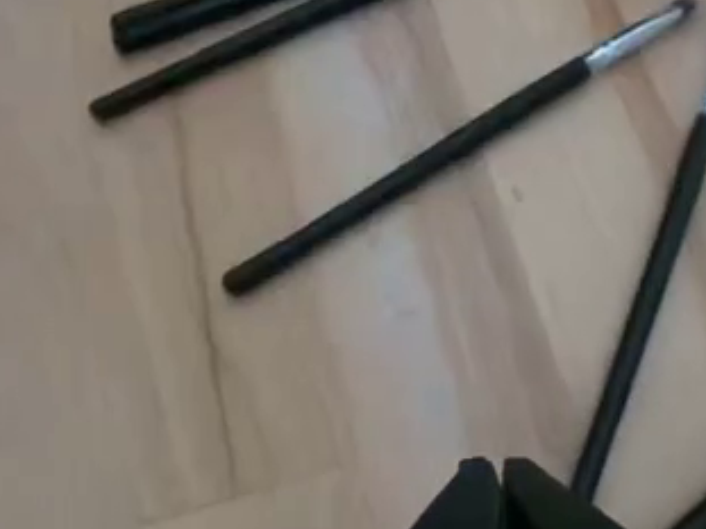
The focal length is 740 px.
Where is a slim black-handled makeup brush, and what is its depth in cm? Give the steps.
Pixel: (566, 78)
Endpoints: (228, 288), (693, 0)
Size in pixels = sqrt((693 - 228)^2 + (288 - 0)^2) = 547 px
Actual size ≈ 14.2 cm
Depth = focal length * actual size / size in pixels = 740 * 14.2 / 547 = 19.2 cm
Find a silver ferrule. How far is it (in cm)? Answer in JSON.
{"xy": [661, 21], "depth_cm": 19.0}
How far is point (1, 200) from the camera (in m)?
0.181
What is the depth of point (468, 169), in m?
0.180
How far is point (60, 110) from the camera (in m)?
0.189
